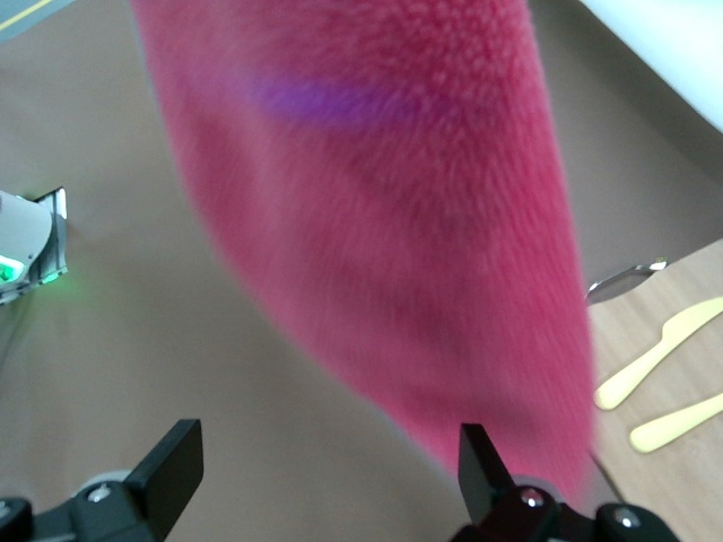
How far from the camera would you say the cloth at x=373, y=203 is? Use cm.
=> 14.9 centimetres.
How far from the camera would you say the spot at pixel x=503, y=123 is? Use cm.
=> 12.7 centimetres.
How far from the camera would you say the spot at pixel x=318, y=234 is? Use cm.
=> 16.1 centimetres.
How far from the camera would you say the spot at pixel x=543, y=238 is? Use cm.
=> 14.1 centimetres.
How far from the camera would you say the spot at pixel x=53, y=442 is? Use cm.
=> 59.9 centimetres.
How far from the camera would you say the spot at pixel x=534, y=403 is? Use cm.
=> 16.9 centimetres.
